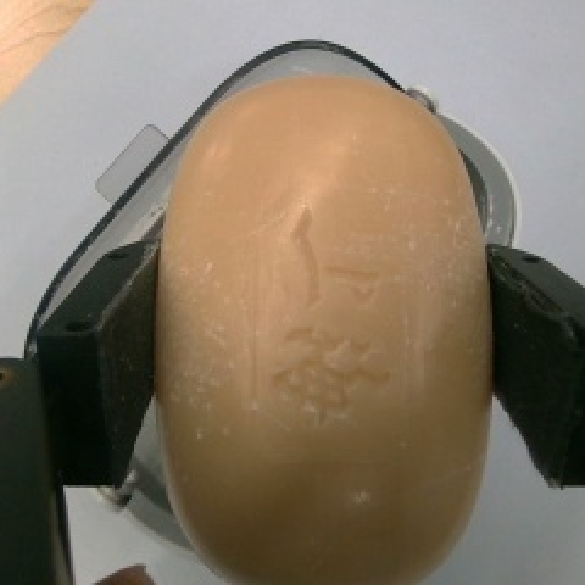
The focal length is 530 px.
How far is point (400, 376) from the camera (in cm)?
7.6
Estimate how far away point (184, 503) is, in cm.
8.2
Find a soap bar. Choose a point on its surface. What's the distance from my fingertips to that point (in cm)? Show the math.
Where the fingertips would meet: at (308, 269), depth: about 10.8 cm
Soap bar: at (325, 359), depth: about 7.5 cm
Forward = object depth - fingertip depth = 7.5 - 10.8 = -3.3 cm
Right of the fingertips: about 0.1 cm
Down from the fingertips: about 1.4 cm
Total distance = sqrt(forward^2 + right^2 + down^2) = sqrt((-3.3)^2 + 0.1^2 + 1.4^2) = 3.6 cm
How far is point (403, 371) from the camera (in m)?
0.076
